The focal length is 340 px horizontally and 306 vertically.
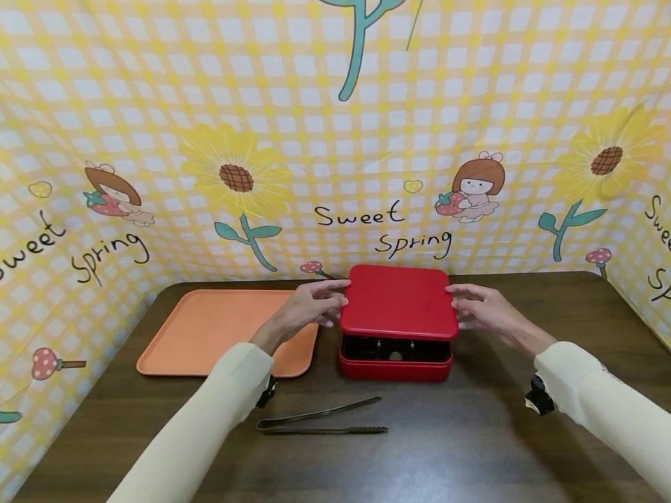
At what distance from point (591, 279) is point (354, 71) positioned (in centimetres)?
69.5

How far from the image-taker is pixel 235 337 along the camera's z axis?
2.021 feet

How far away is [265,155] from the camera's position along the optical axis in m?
0.537

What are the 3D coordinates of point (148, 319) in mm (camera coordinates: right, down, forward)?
(-373, 154, 740)

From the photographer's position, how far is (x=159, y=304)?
0.780m

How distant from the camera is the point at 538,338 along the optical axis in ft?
1.363

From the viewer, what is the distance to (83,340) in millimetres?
654

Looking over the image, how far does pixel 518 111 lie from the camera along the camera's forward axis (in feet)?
1.594

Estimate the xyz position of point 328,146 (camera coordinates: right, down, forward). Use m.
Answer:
(-0.009, -0.175, 0.514)

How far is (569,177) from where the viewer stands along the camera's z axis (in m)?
0.556

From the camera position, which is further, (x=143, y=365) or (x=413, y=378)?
(x=143, y=365)

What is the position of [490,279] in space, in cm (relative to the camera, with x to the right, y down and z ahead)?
(41.8, 8.5, 88.0)

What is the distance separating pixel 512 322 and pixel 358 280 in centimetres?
26.2

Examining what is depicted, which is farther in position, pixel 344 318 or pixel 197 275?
pixel 197 275

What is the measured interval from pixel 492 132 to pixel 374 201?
22.6cm

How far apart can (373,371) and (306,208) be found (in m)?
0.325

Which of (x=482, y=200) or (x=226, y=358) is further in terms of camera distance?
(x=482, y=200)

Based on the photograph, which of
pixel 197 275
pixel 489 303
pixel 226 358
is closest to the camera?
pixel 226 358

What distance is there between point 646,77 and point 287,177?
21.94 inches

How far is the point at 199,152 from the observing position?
0.564m

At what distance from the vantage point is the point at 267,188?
0.586 meters

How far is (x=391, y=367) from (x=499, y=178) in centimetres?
39.9

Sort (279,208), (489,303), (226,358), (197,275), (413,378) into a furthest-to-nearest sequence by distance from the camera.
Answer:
(197,275) > (279,208) > (413,378) > (489,303) > (226,358)
